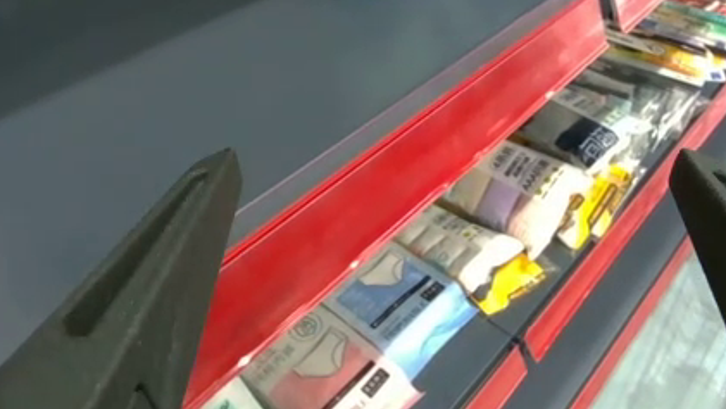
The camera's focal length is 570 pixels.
Question: Which object, the grey shelf near (211, 76) or the point at (538, 178), has more distance to the camera?
Answer: the point at (538, 178)

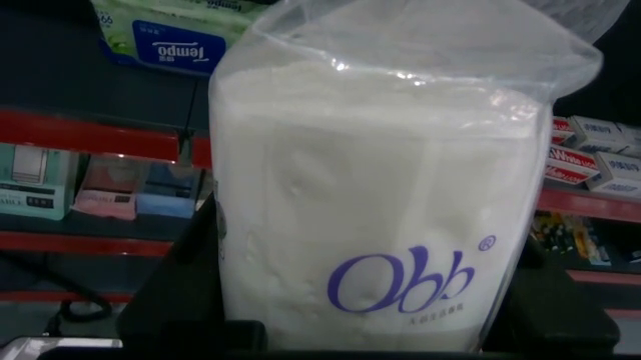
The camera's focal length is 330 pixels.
Question: Which object, the point at (613, 96) or the point at (182, 33), has more distance to the camera?
Answer: the point at (613, 96)

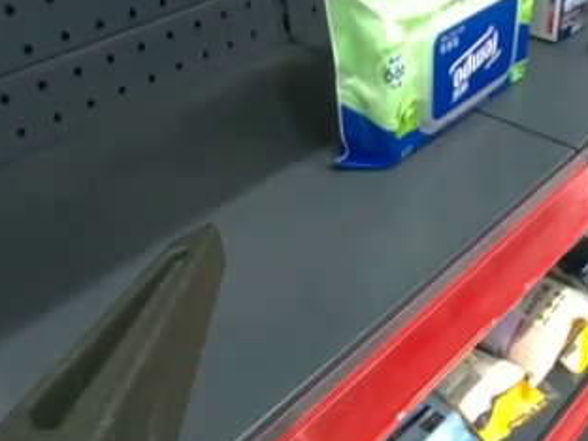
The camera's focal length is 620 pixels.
Question: Which object, the point at (449, 110) or the point at (496, 430), has more distance to the camera?
Answer: the point at (496, 430)

